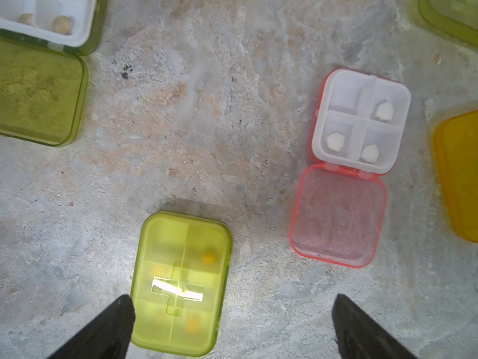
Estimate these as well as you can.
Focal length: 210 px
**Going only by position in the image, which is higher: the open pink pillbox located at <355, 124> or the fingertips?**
the open pink pillbox located at <355, 124>

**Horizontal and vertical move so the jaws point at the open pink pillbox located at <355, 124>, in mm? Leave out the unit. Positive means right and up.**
+100, +54

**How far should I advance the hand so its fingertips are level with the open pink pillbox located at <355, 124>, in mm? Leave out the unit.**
107

